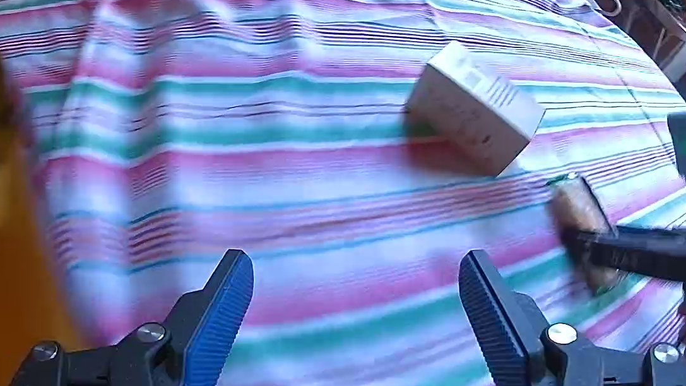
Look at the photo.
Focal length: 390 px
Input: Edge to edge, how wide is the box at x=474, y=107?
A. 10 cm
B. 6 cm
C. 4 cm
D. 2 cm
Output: B
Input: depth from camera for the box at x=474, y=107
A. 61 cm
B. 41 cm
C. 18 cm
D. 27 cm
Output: D
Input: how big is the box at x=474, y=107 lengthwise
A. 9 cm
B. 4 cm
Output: A
